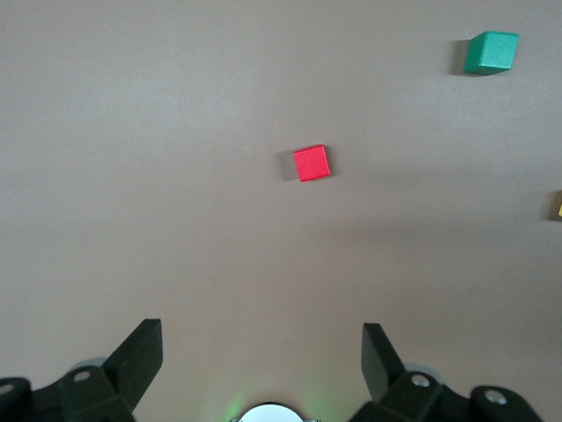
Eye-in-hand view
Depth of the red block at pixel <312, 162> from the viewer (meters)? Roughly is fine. 0.55 meters
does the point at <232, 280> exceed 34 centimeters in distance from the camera Yes
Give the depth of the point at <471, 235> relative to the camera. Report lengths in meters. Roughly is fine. 0.62 meters
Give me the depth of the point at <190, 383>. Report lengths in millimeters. 712 millimeters
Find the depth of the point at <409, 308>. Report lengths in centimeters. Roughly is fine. 65 centimeters
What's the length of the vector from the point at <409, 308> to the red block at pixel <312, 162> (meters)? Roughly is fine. 0.35 meters
